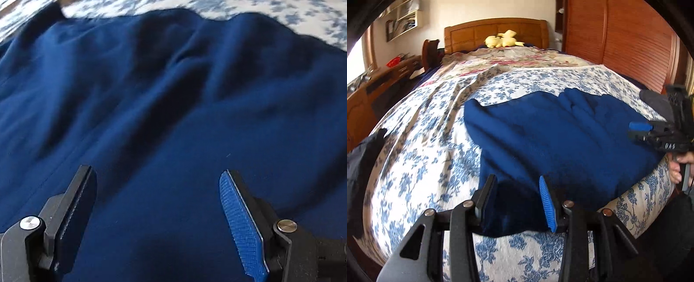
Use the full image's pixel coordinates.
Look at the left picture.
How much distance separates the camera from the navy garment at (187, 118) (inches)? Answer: Its depth is about 7.7 in.
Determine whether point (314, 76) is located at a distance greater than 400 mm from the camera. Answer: No
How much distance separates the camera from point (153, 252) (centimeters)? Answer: Roughly 13.7 cm from the viewpoint.
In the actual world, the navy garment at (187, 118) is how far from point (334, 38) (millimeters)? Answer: approx 246 mm
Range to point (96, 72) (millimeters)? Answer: I'd say 229 mm.
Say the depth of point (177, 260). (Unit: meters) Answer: Roughly 0.132 m from the viewpoint.
